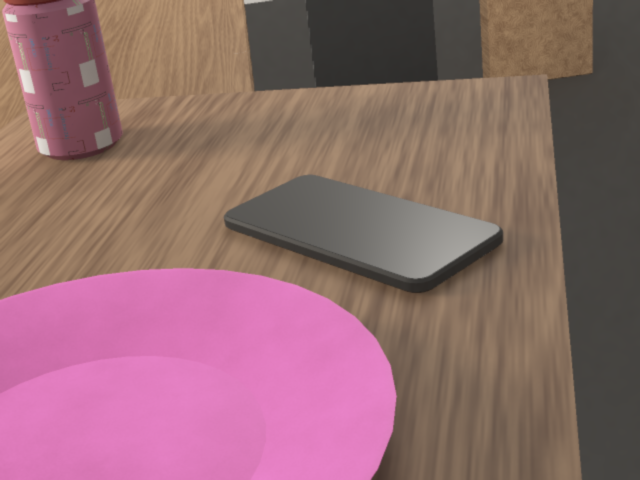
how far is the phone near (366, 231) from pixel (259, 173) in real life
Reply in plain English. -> Measured point to point, pixel (259, 173) and the phone near (366, 231) are 5.6 in apart.
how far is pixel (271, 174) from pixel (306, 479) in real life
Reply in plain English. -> Measured point to point, pixel (306, 479) and pixel (271, 174) are 13.2 in apart.
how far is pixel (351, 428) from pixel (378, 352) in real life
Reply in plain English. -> Measured point to point, pixel (378, 352) and pixel (351, 428) are 1.8 in apart.
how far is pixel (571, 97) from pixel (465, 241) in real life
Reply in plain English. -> Measured point to point, pixel (465, 241) and pixel (571, 97) are 110.9 in apart.
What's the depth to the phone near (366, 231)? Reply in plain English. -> Looking through the camera, the phone near (366, 231) is about 22.2 in away.
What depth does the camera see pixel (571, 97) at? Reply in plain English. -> The depth of pixel (571, 97) is 126.9 in.
